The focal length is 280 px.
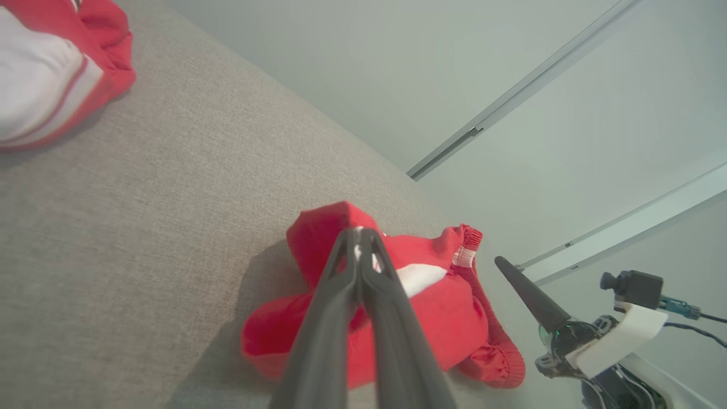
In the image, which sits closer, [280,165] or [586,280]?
[280,165]

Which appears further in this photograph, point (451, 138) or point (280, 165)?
point (451, 138)

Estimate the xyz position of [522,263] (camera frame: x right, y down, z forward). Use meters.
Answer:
(0.737, 0.307, 1.269)

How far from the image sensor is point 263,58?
1.908ft

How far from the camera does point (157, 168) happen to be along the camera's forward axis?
6.29 inches

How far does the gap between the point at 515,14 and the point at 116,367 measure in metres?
0.799

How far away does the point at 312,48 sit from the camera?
0.583 meters

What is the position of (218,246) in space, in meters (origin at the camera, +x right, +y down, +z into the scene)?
(-0.083, 0.028, 0.160)

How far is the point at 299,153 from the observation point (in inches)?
10.84

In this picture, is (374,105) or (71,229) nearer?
(71,229)

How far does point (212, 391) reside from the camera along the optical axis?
122 mm

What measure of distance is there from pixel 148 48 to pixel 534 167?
998mm

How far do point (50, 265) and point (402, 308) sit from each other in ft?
0.457

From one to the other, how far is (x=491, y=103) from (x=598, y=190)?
60.6 cm

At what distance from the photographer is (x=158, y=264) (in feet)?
0.437

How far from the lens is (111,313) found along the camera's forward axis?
0.366 ft

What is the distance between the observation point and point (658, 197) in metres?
1.026
